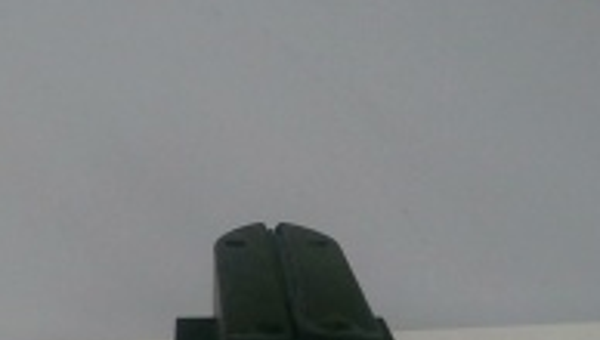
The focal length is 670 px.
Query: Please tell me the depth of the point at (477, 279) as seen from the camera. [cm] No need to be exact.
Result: 22 cm
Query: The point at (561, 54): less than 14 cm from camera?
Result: no
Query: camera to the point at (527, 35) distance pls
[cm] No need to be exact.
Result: 30 cm
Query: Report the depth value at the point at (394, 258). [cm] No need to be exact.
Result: 22 cm
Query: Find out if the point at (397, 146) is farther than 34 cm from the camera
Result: no
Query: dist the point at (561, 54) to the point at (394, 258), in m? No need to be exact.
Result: 0.13 m
